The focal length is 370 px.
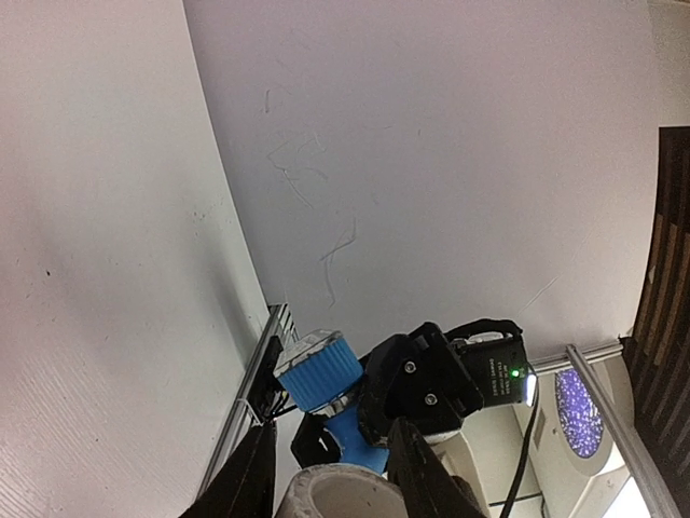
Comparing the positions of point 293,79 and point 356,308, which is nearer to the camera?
point 293,79

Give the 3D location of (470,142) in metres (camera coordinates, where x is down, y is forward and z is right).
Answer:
(-0.210, 0.652, 0.258)

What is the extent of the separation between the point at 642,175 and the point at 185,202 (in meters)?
0.937

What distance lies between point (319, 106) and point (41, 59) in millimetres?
488

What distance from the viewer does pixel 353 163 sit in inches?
27.30

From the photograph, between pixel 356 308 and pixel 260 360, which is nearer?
pixel 260 360

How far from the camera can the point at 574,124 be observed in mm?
605

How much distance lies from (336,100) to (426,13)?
9.45 inches

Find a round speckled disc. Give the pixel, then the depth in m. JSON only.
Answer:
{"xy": [579, 412], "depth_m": 2.700}

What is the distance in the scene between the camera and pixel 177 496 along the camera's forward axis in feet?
1.190

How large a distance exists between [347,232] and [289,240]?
0.124 meters

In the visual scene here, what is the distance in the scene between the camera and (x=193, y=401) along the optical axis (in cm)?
45.8

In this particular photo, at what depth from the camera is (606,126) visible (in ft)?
1.949

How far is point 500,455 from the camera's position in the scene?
4.806 m

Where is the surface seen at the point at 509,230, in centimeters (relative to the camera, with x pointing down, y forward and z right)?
(-4.6, 71.4, 36.4)

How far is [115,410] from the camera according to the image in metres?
0.312

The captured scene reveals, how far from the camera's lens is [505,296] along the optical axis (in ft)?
2.558
